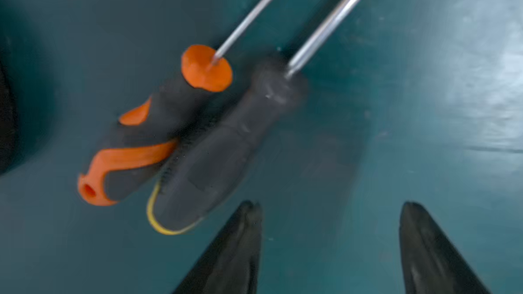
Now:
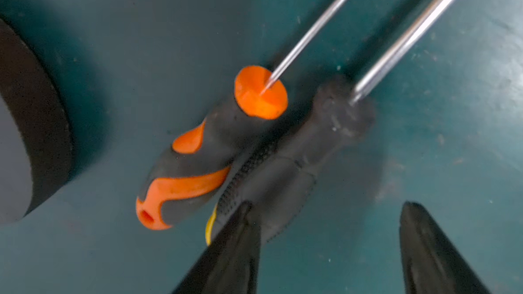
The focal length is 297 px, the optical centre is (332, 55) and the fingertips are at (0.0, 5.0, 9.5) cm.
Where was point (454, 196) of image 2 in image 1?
[380, 167]
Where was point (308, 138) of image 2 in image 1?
[247, 107]
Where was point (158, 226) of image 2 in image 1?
[100, 201]
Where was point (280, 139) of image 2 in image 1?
[222, 112]
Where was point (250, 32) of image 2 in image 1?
[199, 16]
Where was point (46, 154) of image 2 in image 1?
out of view
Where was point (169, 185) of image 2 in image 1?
[113, 155]
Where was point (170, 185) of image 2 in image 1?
[114, 155]
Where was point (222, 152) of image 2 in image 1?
[168, 123]
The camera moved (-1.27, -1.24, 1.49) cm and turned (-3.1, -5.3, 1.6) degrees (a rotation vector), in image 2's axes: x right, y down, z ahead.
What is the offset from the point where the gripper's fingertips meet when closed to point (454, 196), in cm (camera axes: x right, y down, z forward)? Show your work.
In image 1: (380, 167)
Lens distortion: small
Without the rotation = (380, 167) rotated by (3.1, 5.3, -1.6) degrees = (410, 149)
Shift in y = 149 - 196 = -47 px
Pixels from centre = 149 - 55 = 94 px
Depth = (focal length × move down - pixels from centre × move ahead) / shift = (297 × (-1.24) - 94 × 1.49) / (-47) = (-368.28 - 140.06) / (-47) = -508.34 / (-47) = 10.8 cm
Right of the camera ≈ 4.5 cm
Down from the camera ≈ 4.8 cm
From the fingertips = (right, down, depth) - fingertips = (4.5, 4.8, 10.8) - (0.0, 5.0, 9.5) = (4.5, -0.2, 1.3) cm
If I closed now, would that point be between the fingertips? maybe
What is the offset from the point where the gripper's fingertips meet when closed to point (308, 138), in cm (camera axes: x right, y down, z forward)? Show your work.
In image 1: (247, 107)
Lens distortion: small
Without the rotation = (247, 107) rotated by (3.1, 5.3, -1.6) degrees = (278, 92)
Shift in y = 92 - 138 = -46 px
Pixels from centre = 92 - 55 = 37 px
Depth = (focal length × move down - pixels from centre × move ahead) / shift = (297 × (-1.24) - 37 × 1.49) / (-46) = (-368.28 - 55.13) / (-46) = -423.41 / (-46) = 9.2 cm
Right of the camera ≈ -0.8 cm
Down from the camera ≈ 2.4 cm
From the fingertips = (right, down, depth) - fingertips = (-0.8, 2.4, 9.2) - (0.0, 5.0, 9.5) = (-0.8, -2.6, -0.3) cm
If I closed now, would that point be between the fingertips? no
